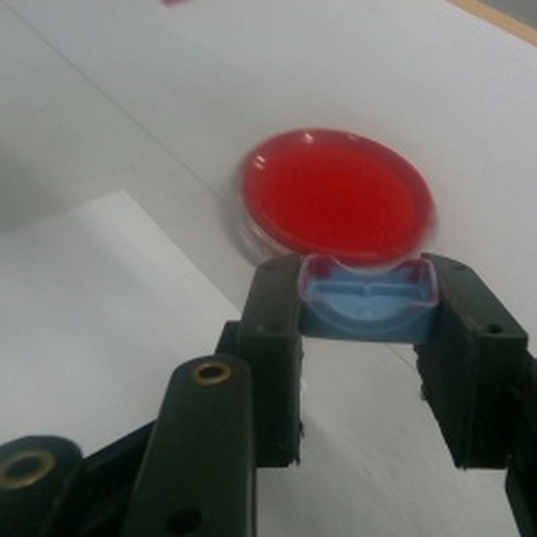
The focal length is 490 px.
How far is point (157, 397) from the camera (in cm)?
13.6
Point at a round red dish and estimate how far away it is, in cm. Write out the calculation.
Position in the image: (338, 202)
Endpoints: (242, 173), (431, 218)
Apparent span = √((431 - 242)² + (218 - 173)²) = 194 px
Real span ≈ 7.3 cm
Distance from the camera = focal length × real span / apparent span = 490 × 7.3 / 194 = 18.4 cm
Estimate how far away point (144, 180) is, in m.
0.192
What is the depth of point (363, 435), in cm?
14.1
